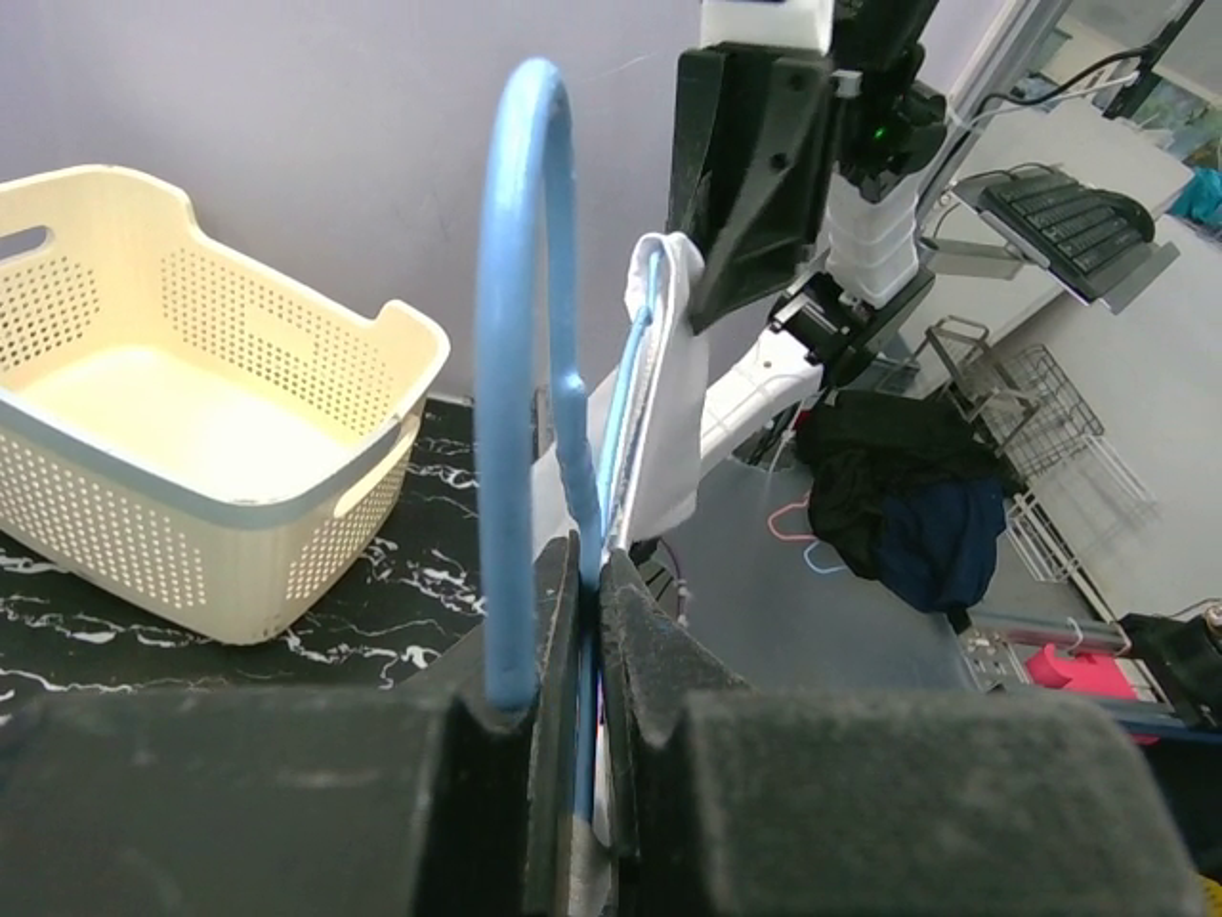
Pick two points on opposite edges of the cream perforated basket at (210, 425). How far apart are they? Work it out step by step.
Real size ≈ 30.2 cm
Opposite edges: (81, 574), (242, 255)
Size in the image = √((242 - 81)² + (574 - 255)²) = 357 px
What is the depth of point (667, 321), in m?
0.309
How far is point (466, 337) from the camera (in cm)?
87.6
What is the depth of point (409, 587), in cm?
67.8
